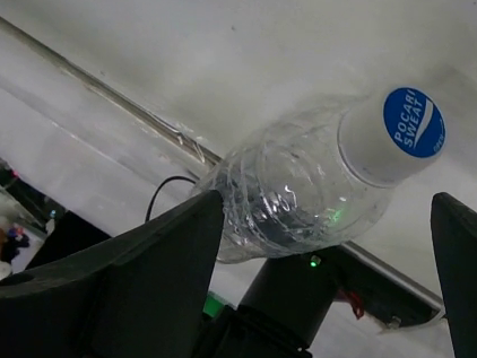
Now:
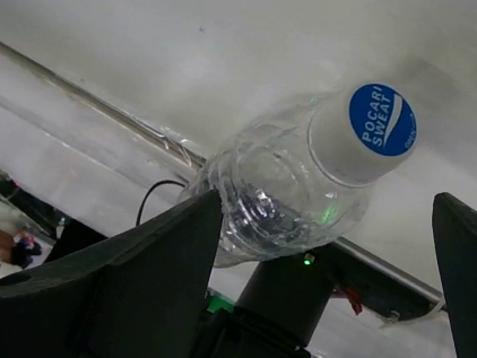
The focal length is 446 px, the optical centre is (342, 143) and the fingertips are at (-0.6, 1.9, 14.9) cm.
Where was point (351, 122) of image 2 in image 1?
[384, 122]
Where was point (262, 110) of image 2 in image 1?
[285, 109]
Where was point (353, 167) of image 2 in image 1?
[381, 167]
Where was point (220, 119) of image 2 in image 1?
[240, 116]
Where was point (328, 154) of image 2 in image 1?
[358, 152]
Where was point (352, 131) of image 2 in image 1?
[385, 131]
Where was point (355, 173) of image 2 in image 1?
[382, 173]
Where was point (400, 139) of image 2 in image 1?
[430, 142]
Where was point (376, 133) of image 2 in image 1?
[408, 135]
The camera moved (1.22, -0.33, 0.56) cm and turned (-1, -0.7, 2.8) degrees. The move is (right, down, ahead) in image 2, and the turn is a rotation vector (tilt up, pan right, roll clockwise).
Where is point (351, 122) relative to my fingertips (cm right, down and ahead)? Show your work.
Match in image 1: (384, 122)
Lens distortion: small
Without the rotation = (384, 122) rotated by (1, 0.7, -2.8) degrees = (388, 112)
Disparity in x = 388 − 351 = 37 px
Pixels from centre = 388 − 342 = 46 px
Depth = (focal length × move right − pixels from centre × move ahead) / disparity = (446 × 1.22 − 46 × 0.56) / 37 = (544.12 − 25.76) / 37 = 518.36 / 37 = 14.0 cm
Right of the camera = (x − centre x) × depth / focal length = (351 − 342) × 14.0 / 446 = 0.3 cm
Down from the camera = (y − centre y) × depth / focal length = (122 − 143) × 14.0 / 446 = -0.7 cm
Offset = (right, down, depth) − fingertips = (0.3, -0.7, 14.0) − (-0.6, 1.9, 14.9) = (0.9, -2.6, -0.9) cm
Between the fingers? no
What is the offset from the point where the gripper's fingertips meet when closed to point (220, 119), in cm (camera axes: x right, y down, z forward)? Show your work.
Match in image 1: (240, 116)
Lens distortion: small
Without the rotation = (240, 116) rotated by (1, 0.7, -2.8) degrees = (244, 113)
Disparity in x = 244 − 220 = 24 px
Pixels from centre = 244 − 342 = -98 px
Depth = (focal length × move right − pixels from centre × move ahead) / disparity = (446 × 1.22 − (-98) × 0.56) / 24 = (544.12 − (-54.88)) / 24 = 599 / 24 = 25.0 cm
Right of the camera = (x − centre x) × depth / focal length = (220 − 342) × 25.0 / 446 = -6.8 cm
Down from the camera = (y − centre y) × depth / focal length = (119 − 143) × 25.0 / 446 = -1.3 cm
Offset = (right, down, depth) − fingertips = (-6.8, -1.3, 25.0) − (-0.6, 1.9, 14.9) = (-6.2, -3.2, 10.1) cm
Between the fingers? no
